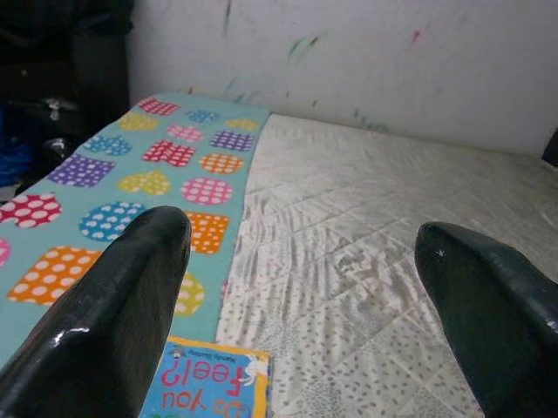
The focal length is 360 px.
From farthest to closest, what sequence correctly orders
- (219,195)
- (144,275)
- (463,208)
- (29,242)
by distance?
(463,208)
(219,195)
(29,242)
(144,275)

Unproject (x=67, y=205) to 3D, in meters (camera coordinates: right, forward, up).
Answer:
(-0.453, 0.745, 0.007)

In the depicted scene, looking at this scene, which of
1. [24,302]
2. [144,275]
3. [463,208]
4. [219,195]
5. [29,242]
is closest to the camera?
[144,275]

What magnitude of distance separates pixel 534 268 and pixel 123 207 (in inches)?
31.46

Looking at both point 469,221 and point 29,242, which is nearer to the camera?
point 29,242

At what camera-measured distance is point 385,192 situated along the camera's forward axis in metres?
1.024

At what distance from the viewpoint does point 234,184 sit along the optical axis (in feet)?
3.024

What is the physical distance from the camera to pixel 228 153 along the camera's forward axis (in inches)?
42.08

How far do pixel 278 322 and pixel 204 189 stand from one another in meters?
0.428

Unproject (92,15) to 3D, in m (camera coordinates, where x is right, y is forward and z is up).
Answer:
(-0.565, 1.052, 0.577)

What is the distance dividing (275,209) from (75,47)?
0.807m

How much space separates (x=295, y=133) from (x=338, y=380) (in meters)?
0.973

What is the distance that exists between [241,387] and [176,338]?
119mm

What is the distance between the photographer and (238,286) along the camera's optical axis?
2.037 feet

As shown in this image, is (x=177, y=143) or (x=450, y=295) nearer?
(x=450, y=295)

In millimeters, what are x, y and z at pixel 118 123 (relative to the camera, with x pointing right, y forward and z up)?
(-509, 1095, 264)

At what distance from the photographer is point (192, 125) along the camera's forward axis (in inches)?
47.01

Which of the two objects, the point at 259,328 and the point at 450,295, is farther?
the point at 259,328

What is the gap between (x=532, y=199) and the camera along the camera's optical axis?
115.7cm

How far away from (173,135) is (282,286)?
0.687 metres

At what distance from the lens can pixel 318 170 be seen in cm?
107.7

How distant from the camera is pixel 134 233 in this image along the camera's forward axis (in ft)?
0.263

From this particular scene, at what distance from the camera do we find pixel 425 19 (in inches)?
51.85
